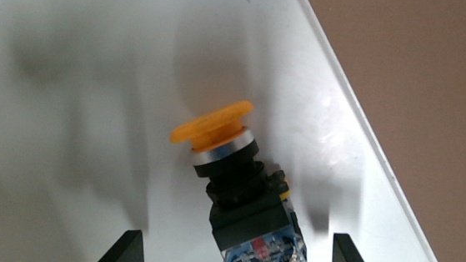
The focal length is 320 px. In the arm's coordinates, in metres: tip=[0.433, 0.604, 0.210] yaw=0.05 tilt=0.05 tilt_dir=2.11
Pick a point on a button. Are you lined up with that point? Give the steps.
Button: at (239, 201)
Going straight down, the gripper lands at: (240, 240)
Gap right in the picture ≈ 0.001 m
Gap up in the picture ≈ 0.026 m
Picture right, in the arm's axes = (cos(yaw), sin(yaw)) = (cos(0.05), sin(0.05)) = (0.999, 0.050)
Picture up, in the arm's axes = (-sin(yaw), cos(yaw)) = (-0.050, 0.999)
Move = gap right × picture right + gap up × picture up = 0.001 × (0.999, 0.050) + 0.026 × (-0.050, 0.999) = (0.000, 0.026) m
Goal = tip + move = (0.433, 0.604) + (0.000, 0.026) = (0.433, 0.630) m
Length of the move = √(0.000² + 0.026²) = 0.026 m
Lined up (within 0.02 m)? 0.026 ≥ 0.02, so no
